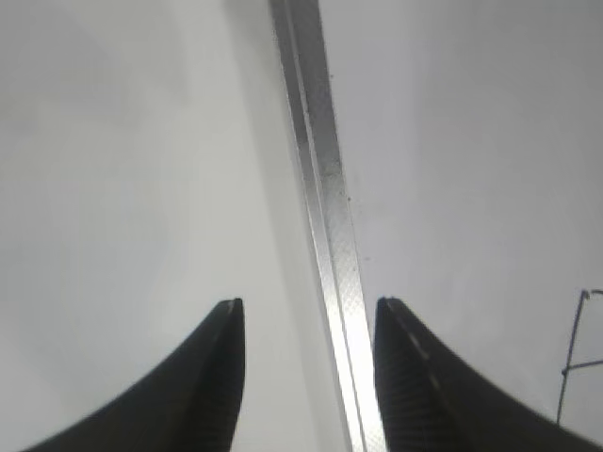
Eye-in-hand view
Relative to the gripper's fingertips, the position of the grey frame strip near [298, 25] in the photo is higher.
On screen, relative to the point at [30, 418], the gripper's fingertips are higher.
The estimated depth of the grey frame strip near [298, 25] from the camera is 17.2 cm.
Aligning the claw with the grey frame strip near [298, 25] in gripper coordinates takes 0.5 cm to the left and 7.8 cm up.
